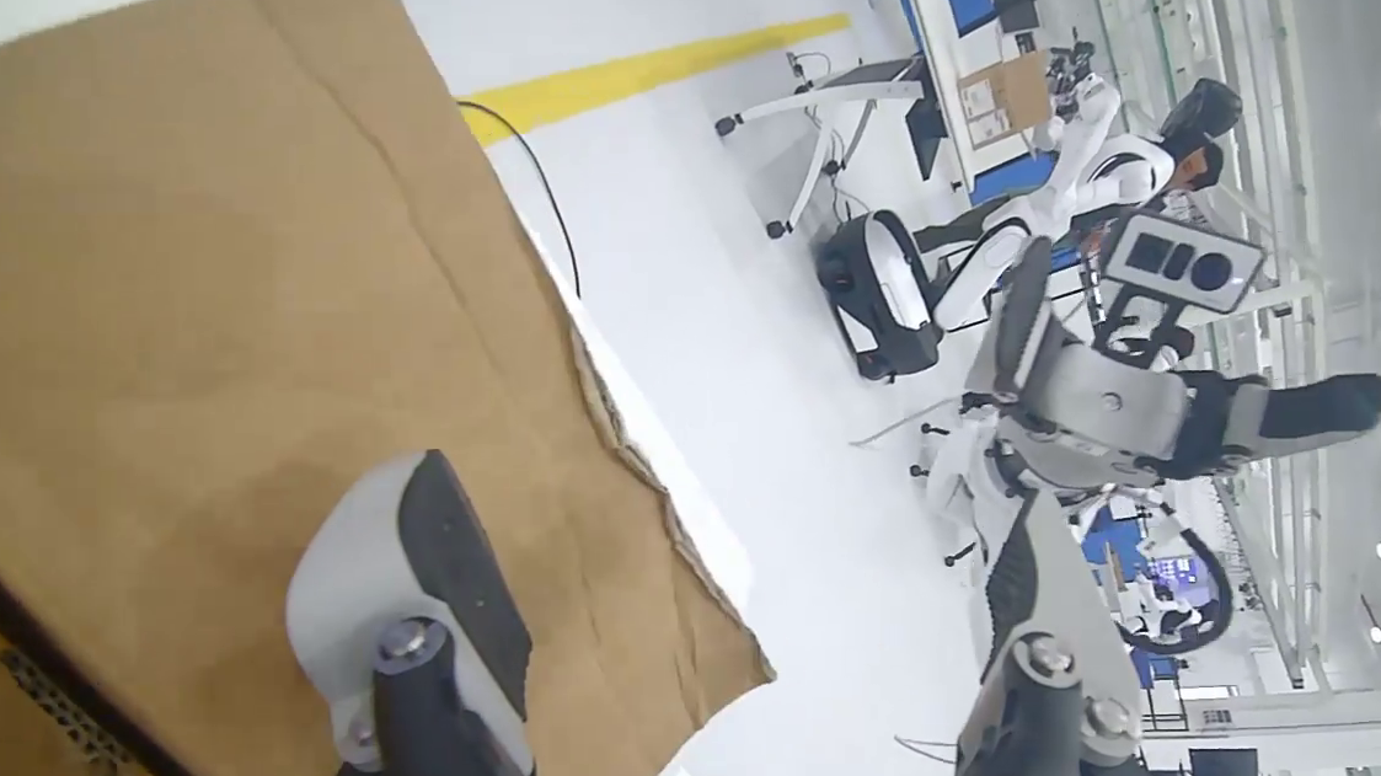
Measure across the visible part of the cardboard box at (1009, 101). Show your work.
Real size ≈ 23.3 cm
Edges: (998, 63), (1019, 131)
Size in the image = √((1019 - 998)² + (131 - 63)²) = 71 px
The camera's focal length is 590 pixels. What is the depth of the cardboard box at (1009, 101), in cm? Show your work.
Distance from the camera = focal length × real size / size in the image = 590 × 23.3 / 71 = 193.6 cm
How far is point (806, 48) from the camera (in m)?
2.987
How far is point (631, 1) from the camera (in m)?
1.859
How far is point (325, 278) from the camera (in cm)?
12.3
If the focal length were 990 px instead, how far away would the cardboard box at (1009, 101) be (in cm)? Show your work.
Distance from the camera = focal length × real size / size in the image = 990 × 23.3 / 71 = 324.9 cm
